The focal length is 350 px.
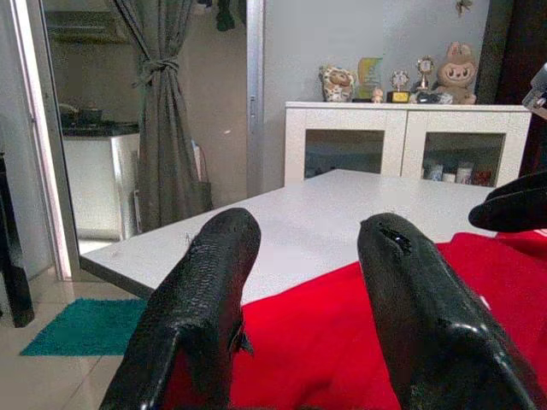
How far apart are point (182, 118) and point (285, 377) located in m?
1.24

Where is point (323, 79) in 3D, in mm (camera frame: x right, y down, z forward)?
(185, -499, 1335)

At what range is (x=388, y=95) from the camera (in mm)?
1298

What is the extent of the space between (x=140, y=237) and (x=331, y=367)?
1.019ft

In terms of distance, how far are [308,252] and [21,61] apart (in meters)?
1.62

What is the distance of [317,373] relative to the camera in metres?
0.20

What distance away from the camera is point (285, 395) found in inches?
7.45

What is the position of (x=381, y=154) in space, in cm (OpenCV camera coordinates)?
(33.0, -16.5, 107.3)

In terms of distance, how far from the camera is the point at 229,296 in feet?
0.22

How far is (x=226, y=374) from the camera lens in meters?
0.07

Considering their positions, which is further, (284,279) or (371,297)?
(284,279)

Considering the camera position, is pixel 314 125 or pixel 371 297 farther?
pixel 314 125

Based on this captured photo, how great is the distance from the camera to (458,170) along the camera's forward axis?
1.18 meters

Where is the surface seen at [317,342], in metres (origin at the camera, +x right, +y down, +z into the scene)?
(0.026, 0.086, 0.217)

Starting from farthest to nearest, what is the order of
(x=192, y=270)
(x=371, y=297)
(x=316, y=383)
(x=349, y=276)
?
(x=349, y=276), (x=316, y=383), (x=371, y=297), (x=192, y=270)

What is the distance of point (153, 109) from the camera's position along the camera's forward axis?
1279 millimetres

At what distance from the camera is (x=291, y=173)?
1.09 metres

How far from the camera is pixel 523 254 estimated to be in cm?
31.9

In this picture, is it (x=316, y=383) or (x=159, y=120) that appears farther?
(x=159, y=120)

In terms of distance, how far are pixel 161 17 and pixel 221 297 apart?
1413 mm

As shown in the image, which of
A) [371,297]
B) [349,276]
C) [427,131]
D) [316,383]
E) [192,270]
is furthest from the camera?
[427,131]

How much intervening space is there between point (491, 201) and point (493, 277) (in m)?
0.08
